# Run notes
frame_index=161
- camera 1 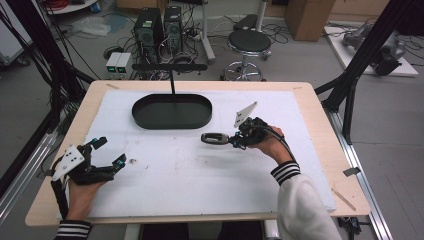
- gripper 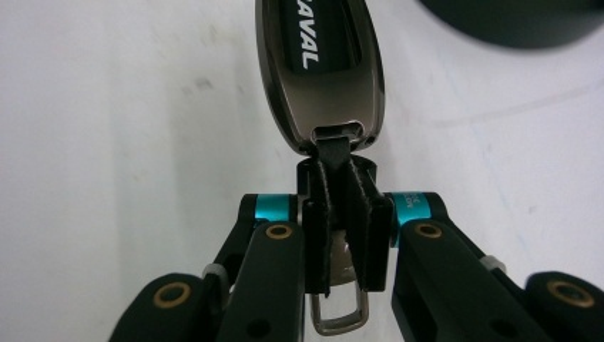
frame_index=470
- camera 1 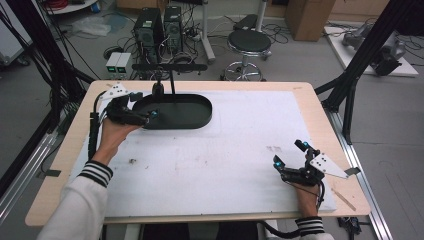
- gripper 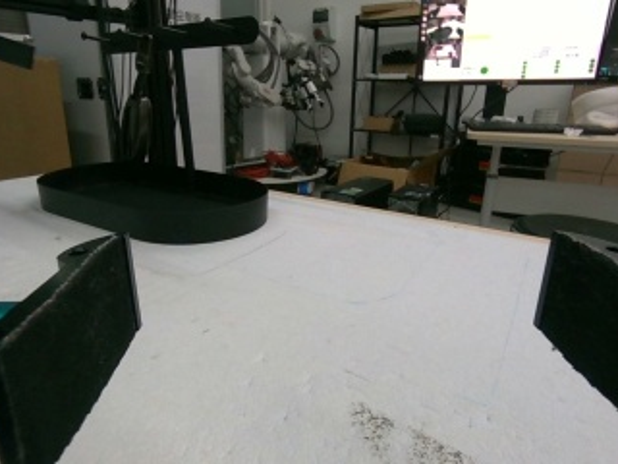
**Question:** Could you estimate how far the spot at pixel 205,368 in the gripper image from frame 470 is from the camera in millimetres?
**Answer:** 208 millimeters

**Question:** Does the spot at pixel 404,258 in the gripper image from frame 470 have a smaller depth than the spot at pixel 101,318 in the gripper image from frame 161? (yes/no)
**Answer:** no

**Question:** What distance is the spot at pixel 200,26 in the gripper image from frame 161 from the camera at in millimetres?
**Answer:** 180 millimeters

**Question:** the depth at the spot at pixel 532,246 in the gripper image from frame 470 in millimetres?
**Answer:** 378 millimeters

